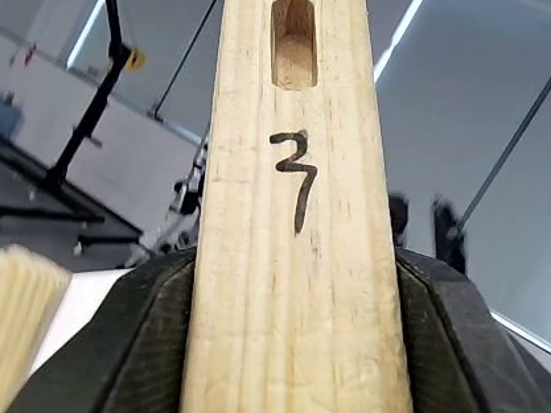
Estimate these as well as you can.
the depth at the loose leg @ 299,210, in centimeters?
That's 7.9 centimeters.
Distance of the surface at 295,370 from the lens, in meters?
That's 0.067 meters.
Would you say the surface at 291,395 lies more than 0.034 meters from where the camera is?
yep
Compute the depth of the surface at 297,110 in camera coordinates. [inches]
It's 3.5 inches away.
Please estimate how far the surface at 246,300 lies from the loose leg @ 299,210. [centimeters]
That's roughly 2.0 centimeters.
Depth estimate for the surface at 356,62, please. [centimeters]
Looks like 9.7 centimeters.
